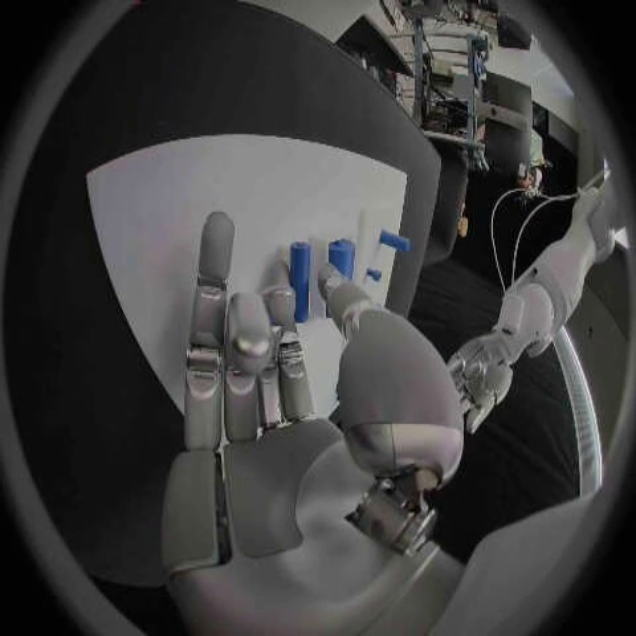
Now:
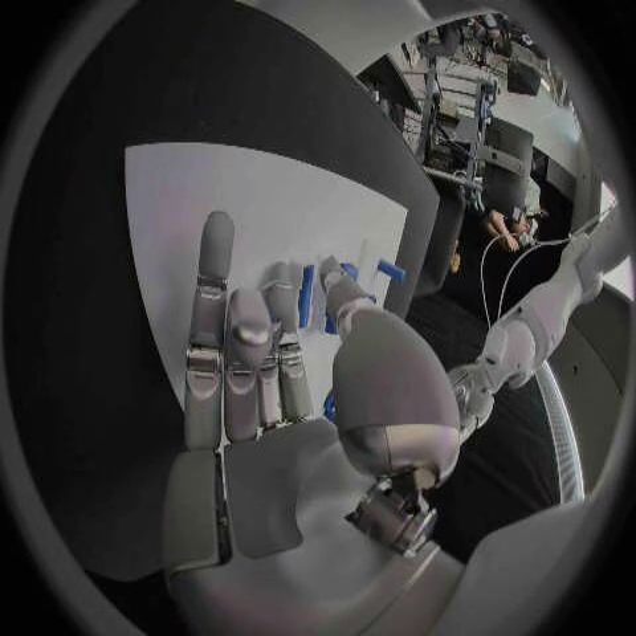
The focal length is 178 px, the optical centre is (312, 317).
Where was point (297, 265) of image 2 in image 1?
[285, 250]
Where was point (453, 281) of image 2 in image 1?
[463, 245]
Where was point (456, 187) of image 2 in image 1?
[457, 148]
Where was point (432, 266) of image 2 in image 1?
[440, 232]
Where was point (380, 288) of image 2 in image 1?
[385, 262]
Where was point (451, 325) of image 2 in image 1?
[463, 291]
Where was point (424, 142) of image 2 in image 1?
[420, 104]
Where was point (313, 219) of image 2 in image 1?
[297, 197]
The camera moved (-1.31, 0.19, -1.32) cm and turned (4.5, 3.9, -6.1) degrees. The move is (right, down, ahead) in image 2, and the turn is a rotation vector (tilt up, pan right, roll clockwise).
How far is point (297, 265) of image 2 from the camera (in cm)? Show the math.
Match in image 1: (285, 250)
Lens distortion: too large to triangulate
Estimated depth ≈ 14.8 cm
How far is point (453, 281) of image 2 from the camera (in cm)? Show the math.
Match in image 1: (463, 245)
Lens distortion: too large to triangulate
Estimated depth ≈ 252.4 cm
